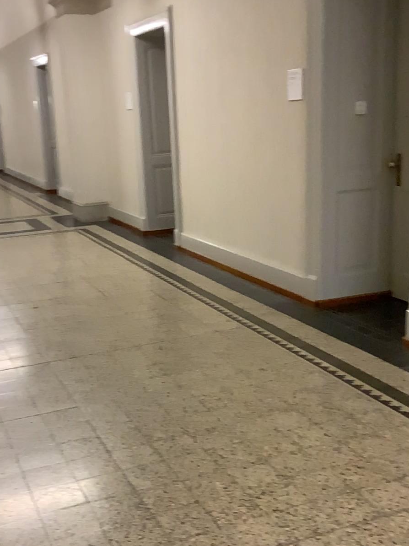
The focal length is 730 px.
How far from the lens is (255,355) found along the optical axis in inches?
176

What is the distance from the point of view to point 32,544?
2.63 meters

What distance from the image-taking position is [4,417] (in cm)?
376

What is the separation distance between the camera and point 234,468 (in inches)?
124

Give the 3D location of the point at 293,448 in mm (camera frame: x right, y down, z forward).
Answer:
(406, 802, 3307)

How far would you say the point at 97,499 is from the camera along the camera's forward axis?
9.63 ft

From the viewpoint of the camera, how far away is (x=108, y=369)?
4365mm

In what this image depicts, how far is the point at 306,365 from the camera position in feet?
14.1

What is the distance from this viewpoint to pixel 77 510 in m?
2.85

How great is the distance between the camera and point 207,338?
481 centimetres
